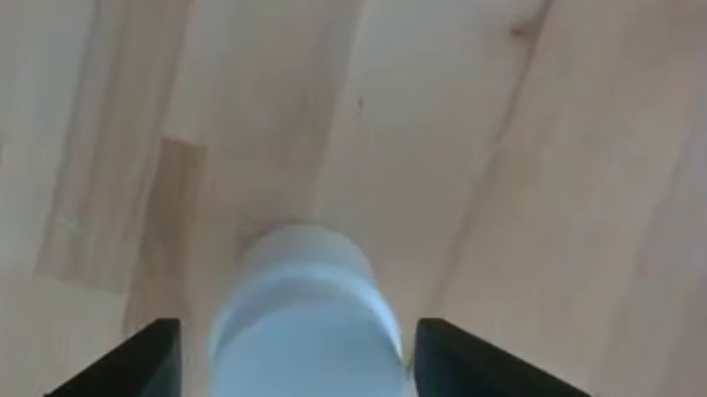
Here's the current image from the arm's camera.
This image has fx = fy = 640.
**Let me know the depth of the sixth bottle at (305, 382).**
Around 4 in.

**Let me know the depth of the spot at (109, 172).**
Around 7 in.

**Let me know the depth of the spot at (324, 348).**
Around 4 in.

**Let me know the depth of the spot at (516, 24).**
Around 7 in.

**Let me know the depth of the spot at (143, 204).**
Around 7 in.

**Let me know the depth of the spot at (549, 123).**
Around 7 in.

